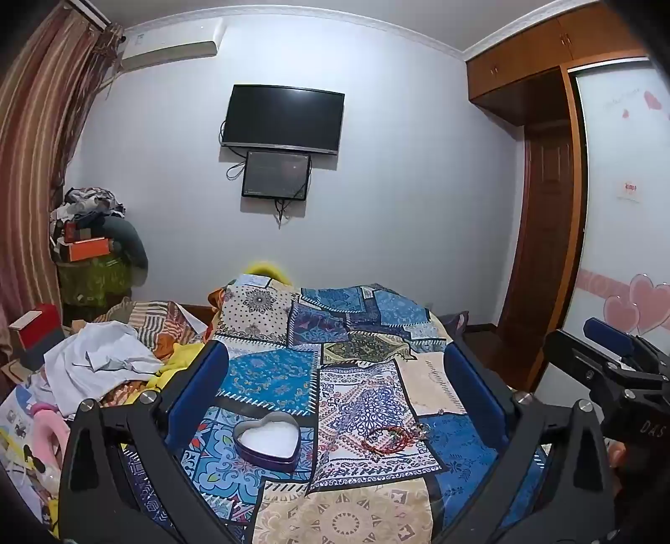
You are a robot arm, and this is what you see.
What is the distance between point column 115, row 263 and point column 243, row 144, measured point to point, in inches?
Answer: 43.3
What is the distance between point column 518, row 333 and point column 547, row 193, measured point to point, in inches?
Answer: 47.5
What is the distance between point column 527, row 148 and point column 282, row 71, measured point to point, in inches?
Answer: 83.9
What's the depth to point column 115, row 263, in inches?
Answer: 45.7
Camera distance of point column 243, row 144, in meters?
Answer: 1.349
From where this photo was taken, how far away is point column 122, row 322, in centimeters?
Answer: 81.2
